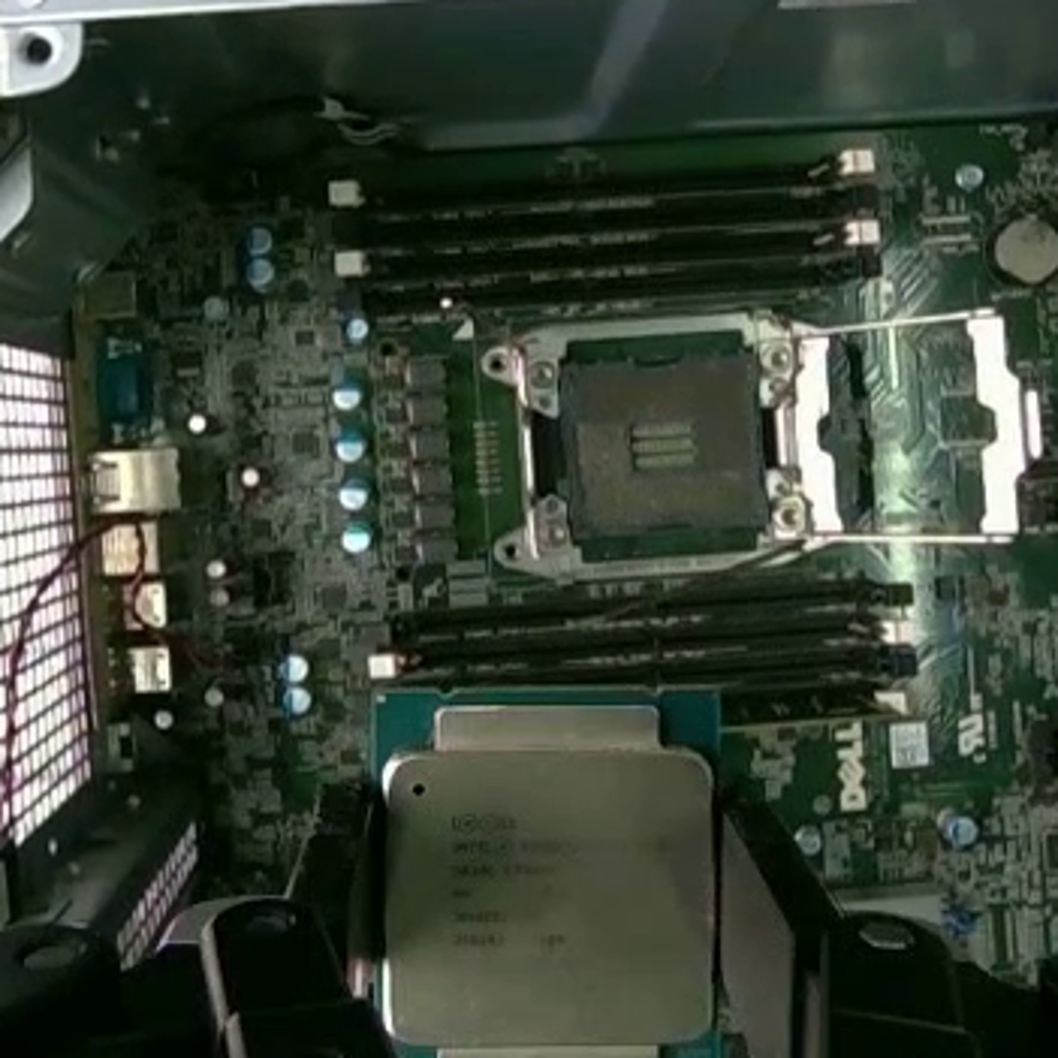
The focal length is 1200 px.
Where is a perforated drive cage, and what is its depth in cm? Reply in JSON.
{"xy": [37, 510], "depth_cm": 28.5}
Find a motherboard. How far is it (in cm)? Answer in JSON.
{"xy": [739, 420], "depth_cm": 35.2}
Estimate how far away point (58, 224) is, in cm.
25.5
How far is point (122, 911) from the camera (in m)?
0.27
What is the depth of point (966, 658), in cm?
35.6
